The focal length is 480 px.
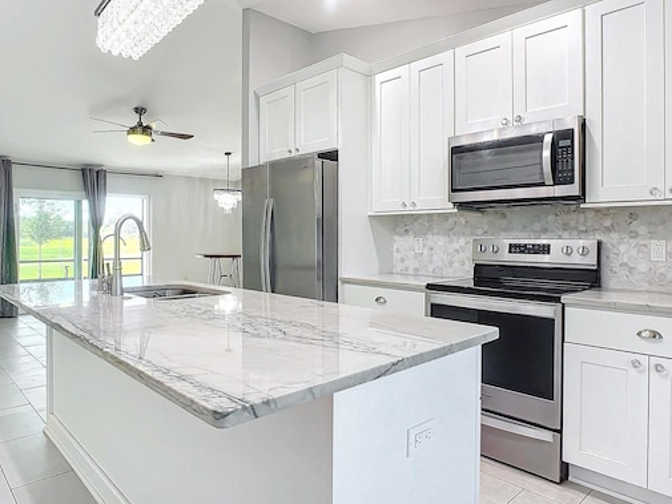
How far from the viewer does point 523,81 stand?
8.64 ft

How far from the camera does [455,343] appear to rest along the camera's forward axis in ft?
4.31

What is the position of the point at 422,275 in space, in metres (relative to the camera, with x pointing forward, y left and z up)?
(3.47, -0.61, -0.17)

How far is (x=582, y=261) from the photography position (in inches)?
106

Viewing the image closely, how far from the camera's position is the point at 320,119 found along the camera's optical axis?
3374 millimetres

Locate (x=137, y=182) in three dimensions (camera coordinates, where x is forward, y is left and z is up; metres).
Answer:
(8.61, 3.69, 1.29)

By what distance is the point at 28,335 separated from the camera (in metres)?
5.65

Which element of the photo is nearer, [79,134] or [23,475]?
[23,475]

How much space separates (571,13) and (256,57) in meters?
2.28

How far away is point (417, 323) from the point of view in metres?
1.58

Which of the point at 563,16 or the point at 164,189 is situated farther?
the point at 164,189

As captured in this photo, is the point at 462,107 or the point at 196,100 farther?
the point at 196,100

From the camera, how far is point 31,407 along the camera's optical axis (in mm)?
3307

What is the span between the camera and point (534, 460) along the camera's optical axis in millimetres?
2451

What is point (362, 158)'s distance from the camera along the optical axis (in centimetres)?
344

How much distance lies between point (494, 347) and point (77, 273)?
741cm

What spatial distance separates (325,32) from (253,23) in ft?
2.17

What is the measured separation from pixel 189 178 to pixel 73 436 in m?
7.46

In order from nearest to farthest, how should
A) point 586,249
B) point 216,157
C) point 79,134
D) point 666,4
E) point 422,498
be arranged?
1. point 422,498
2. point 666,4
3. point 586,249
4. point 79,134
5. point 216,157

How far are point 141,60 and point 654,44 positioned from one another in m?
4.26

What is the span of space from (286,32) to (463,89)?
5.83 feet

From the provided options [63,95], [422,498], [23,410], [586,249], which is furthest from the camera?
[63,95]

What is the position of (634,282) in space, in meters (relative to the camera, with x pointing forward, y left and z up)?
(2.60, -1.55, -0.15)
